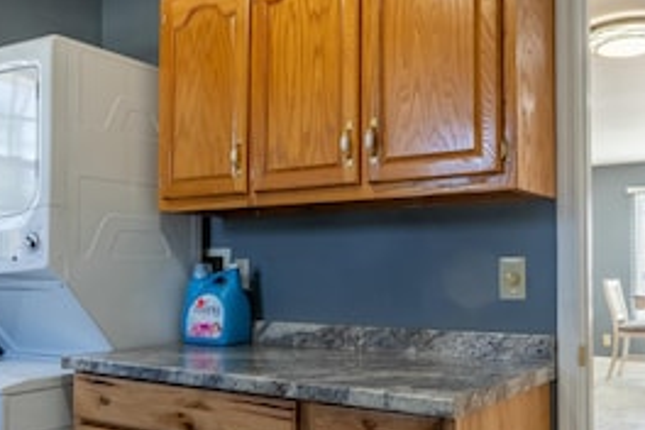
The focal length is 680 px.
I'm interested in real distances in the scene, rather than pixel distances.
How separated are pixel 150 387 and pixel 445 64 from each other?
1154 millimetres

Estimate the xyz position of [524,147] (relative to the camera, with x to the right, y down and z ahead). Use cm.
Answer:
(50, -16, 163)

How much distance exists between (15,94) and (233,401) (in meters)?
1.29

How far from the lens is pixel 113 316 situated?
232 cm

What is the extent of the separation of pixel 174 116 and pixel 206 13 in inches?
13.9

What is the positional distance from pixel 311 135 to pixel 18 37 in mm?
1562

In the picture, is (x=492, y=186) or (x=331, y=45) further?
(x=331, y=45)

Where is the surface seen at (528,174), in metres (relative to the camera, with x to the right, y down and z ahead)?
(0.52, -0.10, 1.65)

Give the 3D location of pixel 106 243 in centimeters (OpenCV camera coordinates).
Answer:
(-70, 10, 233)

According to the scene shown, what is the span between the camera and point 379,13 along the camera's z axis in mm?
1854

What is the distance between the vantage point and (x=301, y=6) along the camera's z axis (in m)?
2.03

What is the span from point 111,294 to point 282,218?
24.8 inches

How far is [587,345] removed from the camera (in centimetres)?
178

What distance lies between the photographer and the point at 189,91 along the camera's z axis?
232 cm

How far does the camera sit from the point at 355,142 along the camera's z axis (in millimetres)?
1886

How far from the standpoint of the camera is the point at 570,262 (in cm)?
179

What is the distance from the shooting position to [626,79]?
4.15 m

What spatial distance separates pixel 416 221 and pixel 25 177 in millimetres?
1237

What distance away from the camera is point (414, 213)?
7.06ft
